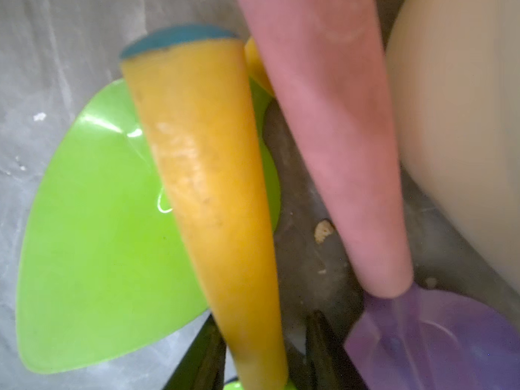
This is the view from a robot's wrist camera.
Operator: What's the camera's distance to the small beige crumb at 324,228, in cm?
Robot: 9.2 centimetres.
